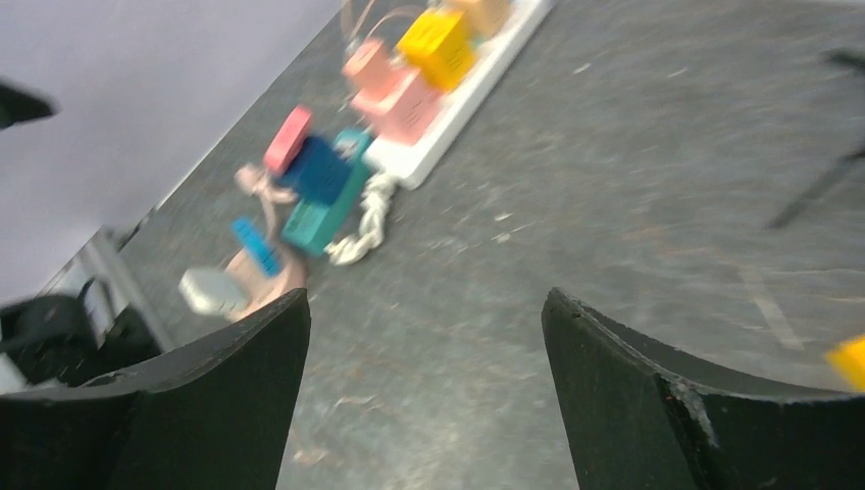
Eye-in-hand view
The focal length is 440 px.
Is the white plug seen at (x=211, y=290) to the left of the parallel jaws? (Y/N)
Y

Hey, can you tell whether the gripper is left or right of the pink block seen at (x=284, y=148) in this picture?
right

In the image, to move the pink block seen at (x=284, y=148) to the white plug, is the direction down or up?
down

